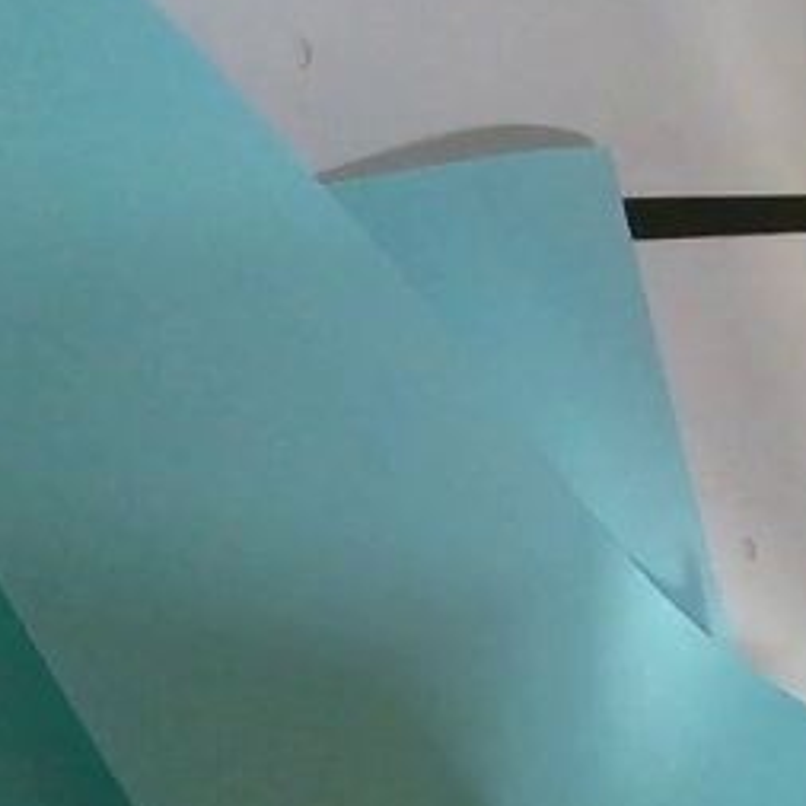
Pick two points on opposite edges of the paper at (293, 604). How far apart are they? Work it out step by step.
Real span: about 3.6 cm
Edge pixels: (116, 773), (504, 405)
Span in pixels = sqrt((504 - 116)^2 + (773 - 405)^2) = 535 px
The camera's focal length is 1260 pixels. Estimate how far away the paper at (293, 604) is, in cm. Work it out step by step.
Distance from the camera = focal length * real span / span in pixels = 1260 * 3.6 / 535 = 8.5 cm
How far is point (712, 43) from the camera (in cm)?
12.6
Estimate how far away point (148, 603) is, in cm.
7.7
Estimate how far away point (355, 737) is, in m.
0.084
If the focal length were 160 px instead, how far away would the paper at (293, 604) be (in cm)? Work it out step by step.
Distance from the camera = focal length * real span / span in pixels = 160 * 3.6 / 535 = 1.1 cm
